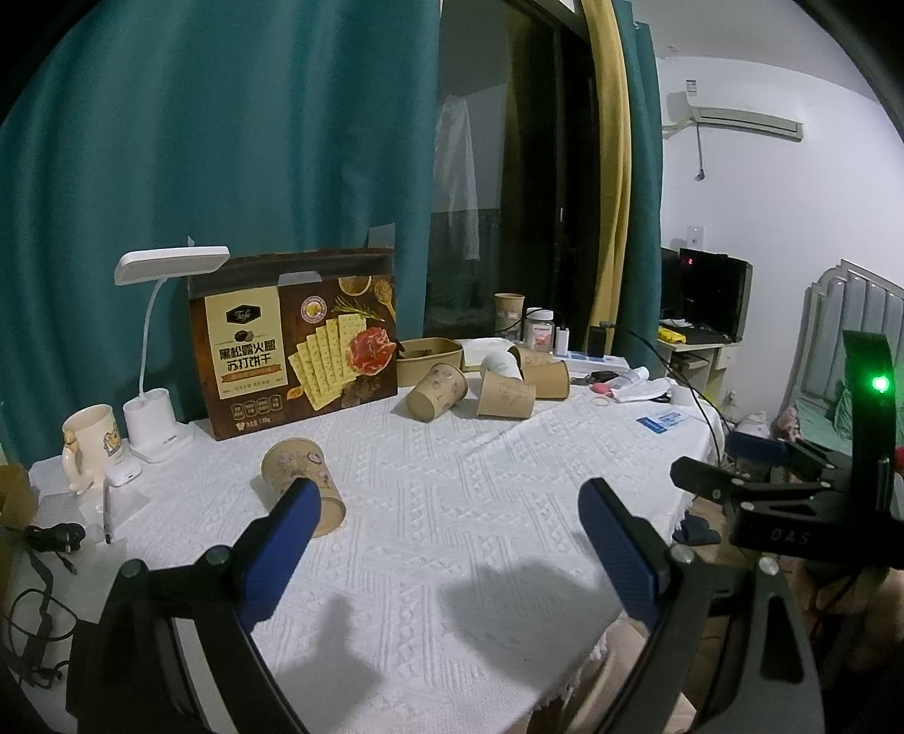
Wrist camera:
Out of the brown paper cup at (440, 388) and the cracker box at (290, 343), which is the smaller object in actual size?
the brown paper cup

When the cracker box at (290, 343) is moved to the brown paper cup, does it go right or left in the photo?
right

In terms of the image's left and right, which way does the white desk lamp go to reach the brown paper cup?
right

